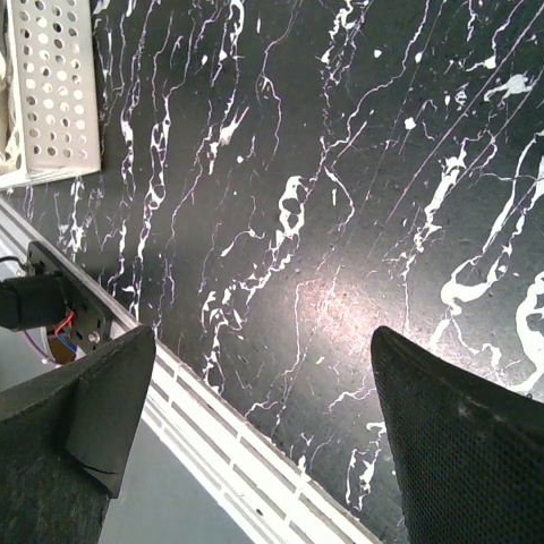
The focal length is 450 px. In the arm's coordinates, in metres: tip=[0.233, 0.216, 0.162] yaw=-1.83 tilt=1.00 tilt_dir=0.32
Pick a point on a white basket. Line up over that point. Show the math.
White basket: pixel (49, 36)
Going straight down, the gripper lands at: (429, 294)
Gap right in the picture ≈ -0.348 m
Gap up in the picture ≈ 0.223 m
Picture right, in the arm's axes = (cos(yaw), sin(yaw)) = (cos(-1.83), sin(-1.83)) = (-0.256, -0.967)
Picture up, in the arm's axes = (-sin(yaw), cos(yaw)) = (0.967, -0.256)
Move = gap right * picture right + gap up * picture up = -0.348 * (-0.256, -0.967) + 0.223 * (0.967, -0.256) = (0.305, 0.279) m
New position = tip + move = (0.233, 0.216) + (0.305, 0.279) = (0.538, 0.495) m
Distance to move = sqrt(0.305^2 + 0.279^2) = 0.413 m
Lined up to begin with (within 0.02 m)? 0.413 >= 0.02, so no
